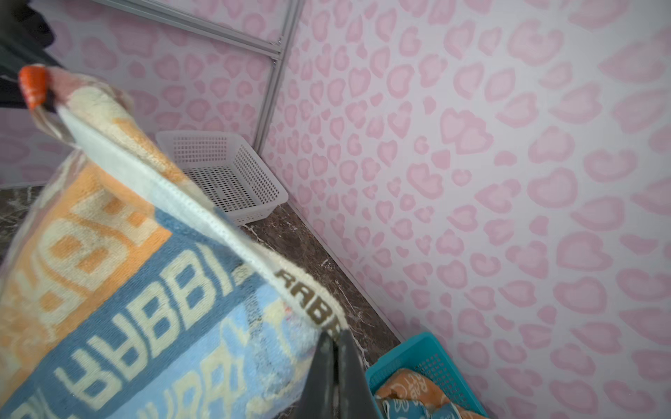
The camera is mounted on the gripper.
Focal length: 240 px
Q: Estimate how far the orange towel near (410, 389) lies from the point at (498, 179) in the physical scene. (in centimetres) Roughly is fine.
A: 49 centimetres
Q: depth check: the orange towel near (410, 389) vs the point at (341, 386), which is farther
A: The orange towel near (410, 389)
Q: What's the length of the vector from the point at (381, 338) to the point at (85, 264), in centimetres? Roughly is fine.
A: 66 centimetres
Q: How far does the point at (498, 179) lie from the point of view of this shot, in centimetres? Roughly is fine.
A: 49 centimetres
Q: is the point at (592, 232) behind the point at (381, 338) depth-wise
Yes or no?
A: No
Q: Tell me: the point at (260, 222) or the point at (85, 264), which is nearer the camera?
A: The point at (85, 264)
